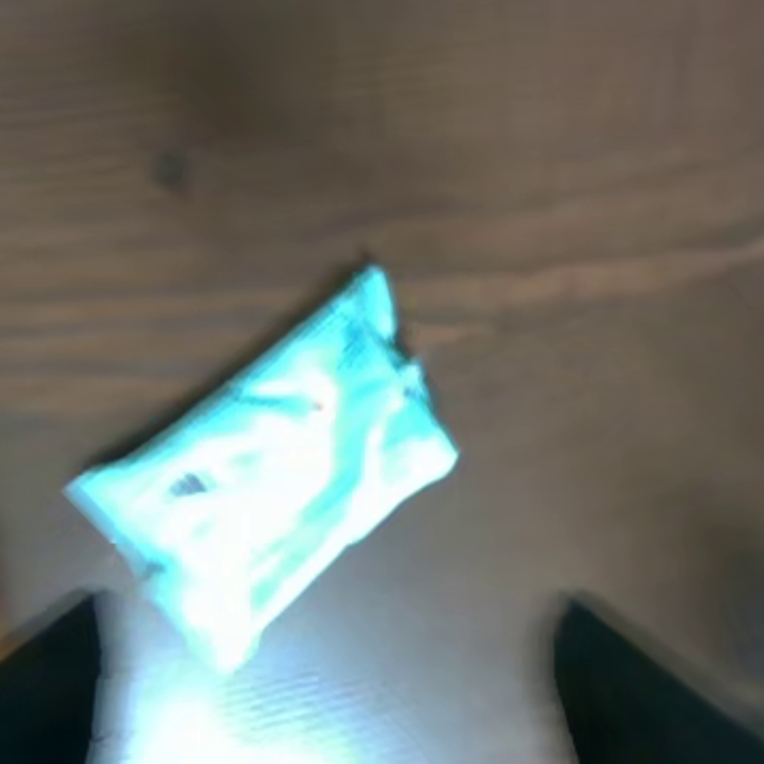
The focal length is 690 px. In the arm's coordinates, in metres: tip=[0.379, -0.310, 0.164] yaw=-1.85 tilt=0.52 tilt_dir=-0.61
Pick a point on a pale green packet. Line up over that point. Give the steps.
Pale green packet: at (264, 484)
Spot straight below the gripper: (241, 493)
Gap right in the picture ≈ 0.009 m
Gap up in the picture ≈ 0.002 m
Picture right, in the arm's axes = (cos(yaw), sin(yaw)) = (cos(-1.85), sin(-1.85)) = (-0.276, -0.961)
Picture up, in the arm's axes = (-sin(yaw), cos(yaw)) = (0.961, -0.276)
Move = gap right × picture right + gap up × picture up = 0.009 × (-0.276, -0.961) + 0.002 × (0.961, -0.276) = (-0.001, -0.009) m
Goal = tip + move = (0.379, -0.310) + (-0.001, -0.009) = (0.378, -0.319) m
Distance to move = √((-0.001)² + (-0.009)²) = 0.009 m
Lined up already (within 0.02 m)? 0.009 < 0.02, so yes
